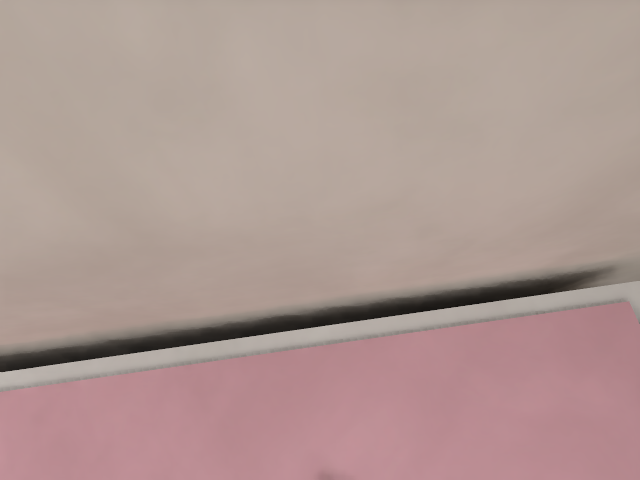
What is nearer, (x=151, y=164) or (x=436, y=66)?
(x=436, y=66)

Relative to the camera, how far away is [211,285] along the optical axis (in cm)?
66.5

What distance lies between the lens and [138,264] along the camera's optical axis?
54.7cm

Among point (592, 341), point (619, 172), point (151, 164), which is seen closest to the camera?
point (151, 164)

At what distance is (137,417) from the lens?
0.78 metres

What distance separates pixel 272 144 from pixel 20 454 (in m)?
0.82

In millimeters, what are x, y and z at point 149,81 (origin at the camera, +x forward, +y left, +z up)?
(271, 114, 106)

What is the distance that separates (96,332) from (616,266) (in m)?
1.14

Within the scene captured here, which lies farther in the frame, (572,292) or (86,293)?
(572,292)

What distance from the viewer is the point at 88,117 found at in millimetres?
293

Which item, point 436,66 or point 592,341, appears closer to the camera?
point 436,66

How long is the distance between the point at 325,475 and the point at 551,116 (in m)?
0.67

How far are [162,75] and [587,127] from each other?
1.257 ft

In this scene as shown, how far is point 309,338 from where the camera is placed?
0.83m

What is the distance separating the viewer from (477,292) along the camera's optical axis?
96.7 centimetres

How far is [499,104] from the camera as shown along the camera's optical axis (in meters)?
0.34

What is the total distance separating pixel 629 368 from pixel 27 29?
3.283ft

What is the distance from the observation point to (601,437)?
729 mm

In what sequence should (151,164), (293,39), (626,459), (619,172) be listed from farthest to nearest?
(626,459), (619,172), (151,164), (293,39)

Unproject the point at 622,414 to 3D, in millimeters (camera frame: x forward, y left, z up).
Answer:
(742, -555, -320)

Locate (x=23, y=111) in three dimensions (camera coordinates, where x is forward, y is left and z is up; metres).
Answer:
(0.280, 0.206, 0.089)

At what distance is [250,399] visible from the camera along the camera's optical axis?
781 mm

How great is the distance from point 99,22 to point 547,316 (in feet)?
2.87
